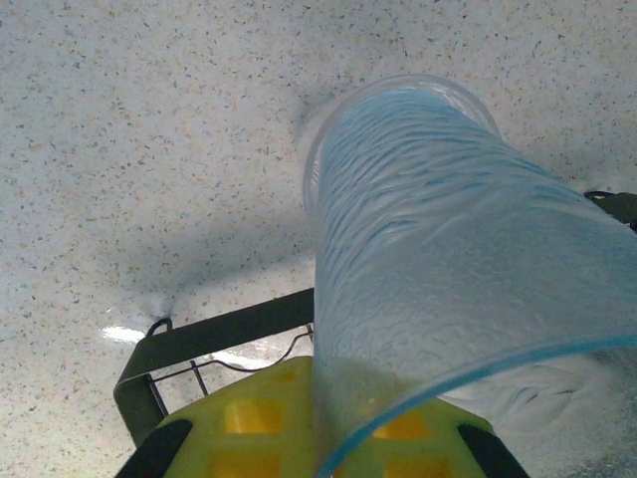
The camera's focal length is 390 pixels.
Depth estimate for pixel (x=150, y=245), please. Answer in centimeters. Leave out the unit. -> 28.1
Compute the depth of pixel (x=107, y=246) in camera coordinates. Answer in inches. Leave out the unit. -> 10.9
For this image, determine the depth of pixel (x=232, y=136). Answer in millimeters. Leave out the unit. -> 270
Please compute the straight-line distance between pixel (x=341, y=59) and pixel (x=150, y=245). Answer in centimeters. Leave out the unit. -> 19.0
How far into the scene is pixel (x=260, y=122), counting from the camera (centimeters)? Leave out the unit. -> 27.1
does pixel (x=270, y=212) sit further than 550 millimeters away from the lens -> nope
